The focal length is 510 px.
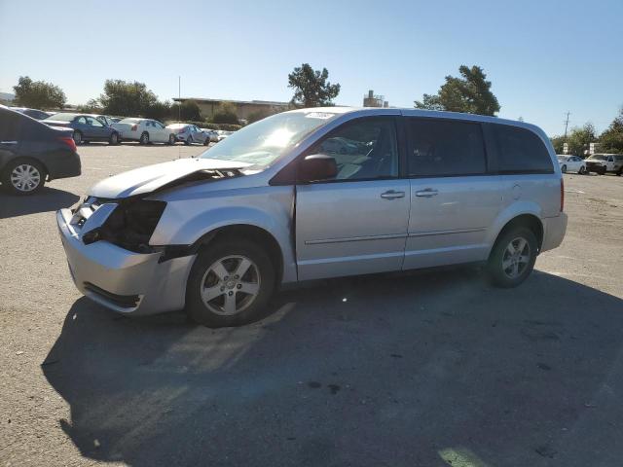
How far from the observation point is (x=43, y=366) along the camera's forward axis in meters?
3.28

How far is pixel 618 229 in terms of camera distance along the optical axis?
416 inches

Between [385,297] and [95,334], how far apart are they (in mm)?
2627

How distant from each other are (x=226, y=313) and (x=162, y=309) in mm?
503

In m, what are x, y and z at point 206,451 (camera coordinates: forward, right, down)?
(2.53, -0.51, 1.07)

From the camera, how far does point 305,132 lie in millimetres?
4438

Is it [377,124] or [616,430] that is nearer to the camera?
[616,430]

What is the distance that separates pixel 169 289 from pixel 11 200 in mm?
6412

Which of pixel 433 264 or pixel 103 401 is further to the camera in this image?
pixel 433 264

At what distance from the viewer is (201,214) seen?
3727 mm

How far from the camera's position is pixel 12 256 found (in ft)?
17.9

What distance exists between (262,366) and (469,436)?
137 cm

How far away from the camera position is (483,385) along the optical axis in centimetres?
338

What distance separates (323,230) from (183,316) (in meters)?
1.34

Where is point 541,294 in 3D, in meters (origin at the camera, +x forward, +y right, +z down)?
(5.53, 2.47, 0.65)

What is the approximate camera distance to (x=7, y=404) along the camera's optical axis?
2.83m

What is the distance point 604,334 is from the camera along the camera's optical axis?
449 cm

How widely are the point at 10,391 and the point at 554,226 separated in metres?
5.41

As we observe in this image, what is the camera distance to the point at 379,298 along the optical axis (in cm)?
498

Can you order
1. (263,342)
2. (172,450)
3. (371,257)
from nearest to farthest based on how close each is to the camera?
(172,450)
(263,342)
(371,257)

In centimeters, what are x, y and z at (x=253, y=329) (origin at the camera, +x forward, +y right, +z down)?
(405, -46, 75)

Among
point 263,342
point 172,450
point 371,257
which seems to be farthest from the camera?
point 371,257

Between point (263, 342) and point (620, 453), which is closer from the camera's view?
point (620, 453)
